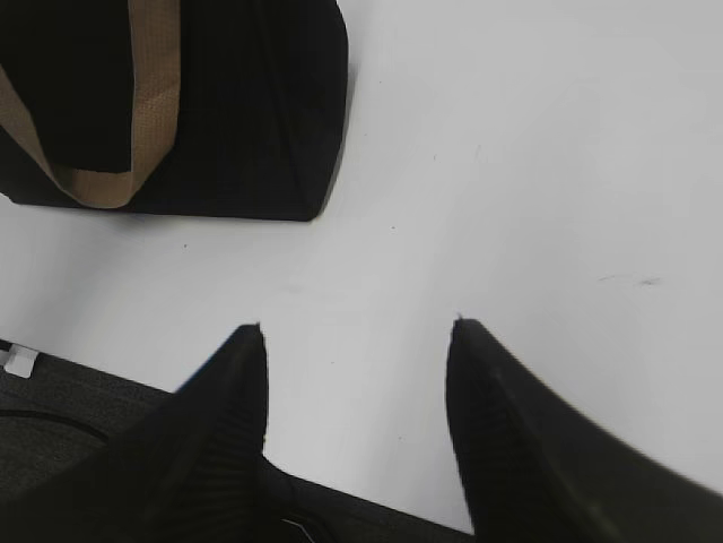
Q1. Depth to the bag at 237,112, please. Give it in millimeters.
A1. 327 millimeters

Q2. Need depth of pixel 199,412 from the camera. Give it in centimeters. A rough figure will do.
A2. 8 centimeters

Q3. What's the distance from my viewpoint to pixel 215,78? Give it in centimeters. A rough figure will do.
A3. 31 centimeters

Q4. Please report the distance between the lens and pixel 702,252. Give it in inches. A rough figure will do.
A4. 15 inches

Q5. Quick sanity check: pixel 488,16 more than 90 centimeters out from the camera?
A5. no

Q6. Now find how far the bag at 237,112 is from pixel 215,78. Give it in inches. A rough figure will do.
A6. 1 inch

